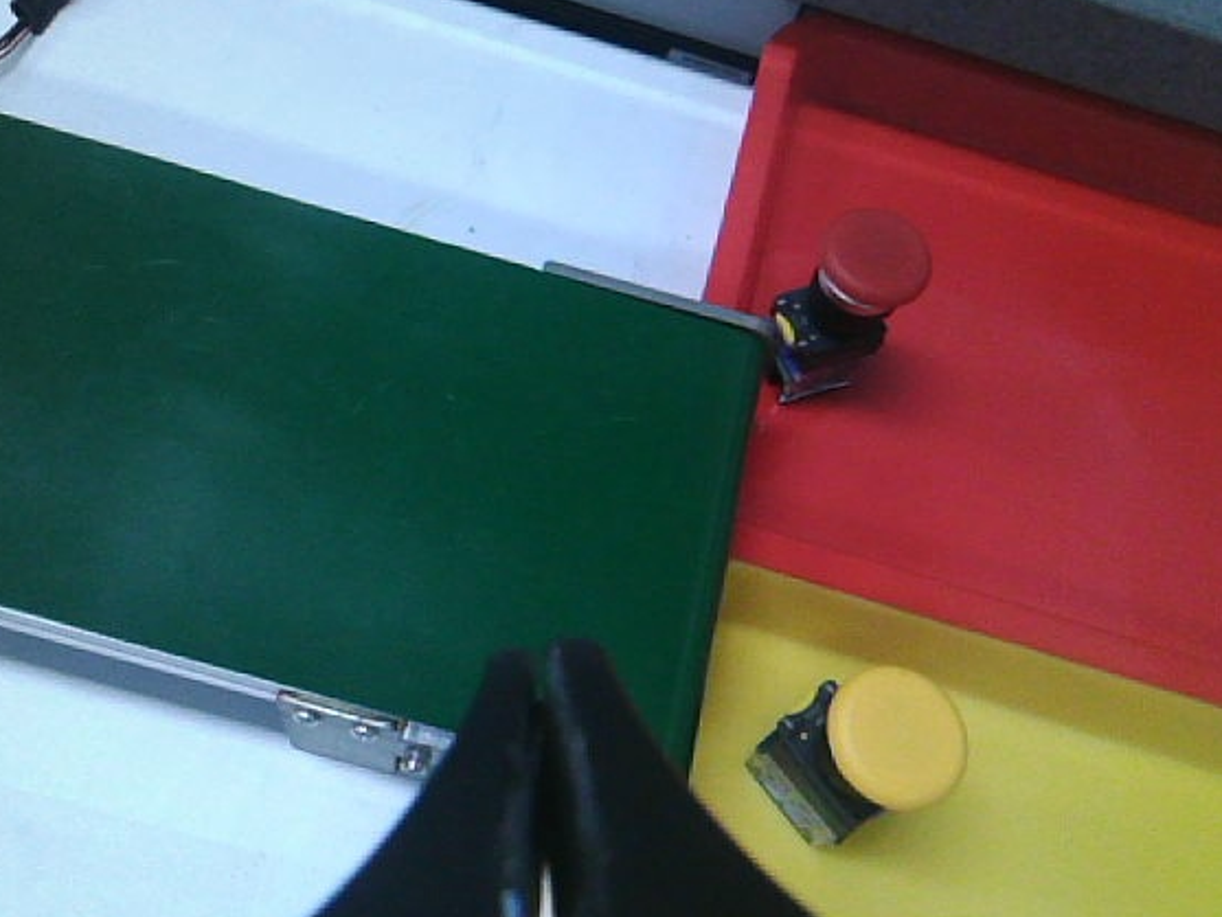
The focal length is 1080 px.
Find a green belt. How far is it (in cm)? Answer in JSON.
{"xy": [238, 420], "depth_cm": 31.3}
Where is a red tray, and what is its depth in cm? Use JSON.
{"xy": [1076, 398], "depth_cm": 43.3}
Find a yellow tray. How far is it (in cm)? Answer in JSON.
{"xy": [1076, 856], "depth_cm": 35.6}
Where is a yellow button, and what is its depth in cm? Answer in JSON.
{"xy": [876, 749], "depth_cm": 28.7}
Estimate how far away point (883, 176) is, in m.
0.47
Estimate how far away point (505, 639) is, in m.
0.30
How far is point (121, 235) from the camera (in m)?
0.33
